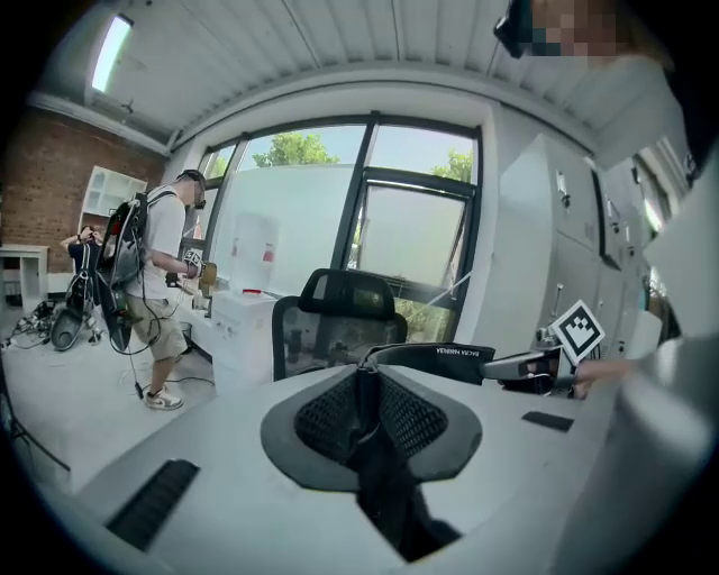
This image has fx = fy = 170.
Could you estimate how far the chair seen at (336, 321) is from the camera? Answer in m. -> 0.59 metres.
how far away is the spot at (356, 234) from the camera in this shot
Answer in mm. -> 1321 millimetres.
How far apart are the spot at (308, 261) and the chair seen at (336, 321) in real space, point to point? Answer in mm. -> 849 millimetres.
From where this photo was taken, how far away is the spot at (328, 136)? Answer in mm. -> 1302 millimetres.
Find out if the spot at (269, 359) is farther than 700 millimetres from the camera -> Yes.
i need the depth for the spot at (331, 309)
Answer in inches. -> 23 inches.
